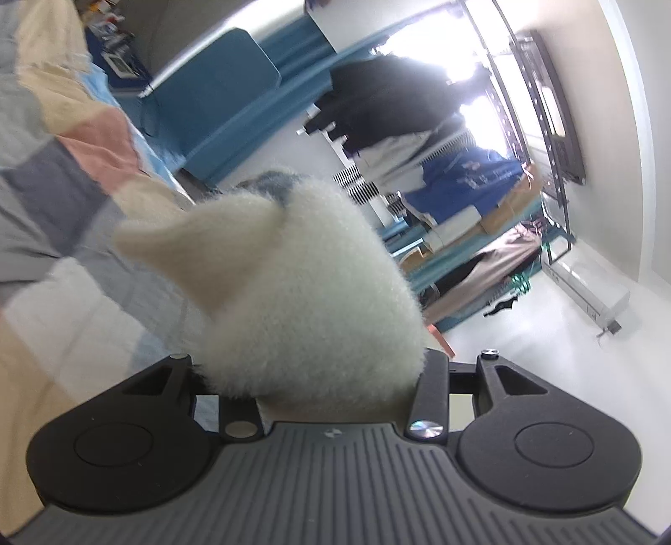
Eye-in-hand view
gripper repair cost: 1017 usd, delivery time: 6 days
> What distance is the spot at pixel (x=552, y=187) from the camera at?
1.78 meters
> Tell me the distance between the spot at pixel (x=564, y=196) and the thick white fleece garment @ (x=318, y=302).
2.33 meters
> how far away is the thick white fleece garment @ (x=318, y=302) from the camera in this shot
0.08 meters
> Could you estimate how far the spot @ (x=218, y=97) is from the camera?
1.19 meters
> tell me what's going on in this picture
a gripper is holding up a fluffy off-white piece of fabric next to a patchwork bed cover, with clothes hanging on a rack in the background.
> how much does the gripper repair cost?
1017 usd
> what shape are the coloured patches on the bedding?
they're squares and rectangles.
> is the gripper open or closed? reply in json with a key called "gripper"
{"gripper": "open"}
